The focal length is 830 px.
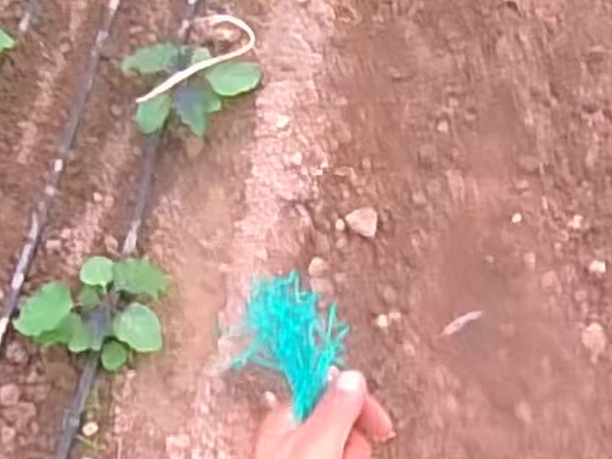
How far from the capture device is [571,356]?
1534 millimetres

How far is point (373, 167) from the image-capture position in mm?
1756

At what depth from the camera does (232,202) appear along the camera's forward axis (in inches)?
65.32

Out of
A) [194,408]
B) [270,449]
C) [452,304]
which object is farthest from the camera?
[452,304]

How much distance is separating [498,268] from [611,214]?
0.875 ft

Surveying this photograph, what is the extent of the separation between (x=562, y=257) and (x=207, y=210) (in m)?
0.724

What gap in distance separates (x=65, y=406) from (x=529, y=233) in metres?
0.961

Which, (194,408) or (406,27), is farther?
(406,27)

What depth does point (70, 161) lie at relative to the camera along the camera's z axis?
1.809 m

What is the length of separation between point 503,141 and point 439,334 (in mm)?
457

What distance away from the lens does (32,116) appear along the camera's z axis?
73.26 inches

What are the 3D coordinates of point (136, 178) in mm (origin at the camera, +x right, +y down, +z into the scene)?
(-362, -110, 1778)

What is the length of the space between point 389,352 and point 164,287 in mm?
446

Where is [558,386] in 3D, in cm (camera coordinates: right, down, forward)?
(45.6, 28.2, 150.4)

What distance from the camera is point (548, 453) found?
1.485 metres

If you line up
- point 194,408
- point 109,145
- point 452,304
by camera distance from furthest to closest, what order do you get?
point 109,145 → point 452,304 → point 194,408

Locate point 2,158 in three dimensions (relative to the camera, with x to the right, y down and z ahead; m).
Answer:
(-0.663, -0.156, 1.814)

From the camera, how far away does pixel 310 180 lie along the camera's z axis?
1.689 m

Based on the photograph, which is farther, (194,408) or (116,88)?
(116,88)

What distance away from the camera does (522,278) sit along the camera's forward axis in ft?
5.280

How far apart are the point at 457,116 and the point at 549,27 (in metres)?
0.355

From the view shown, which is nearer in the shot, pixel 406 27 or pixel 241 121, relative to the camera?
pixel 241 121

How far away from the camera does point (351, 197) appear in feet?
5.615
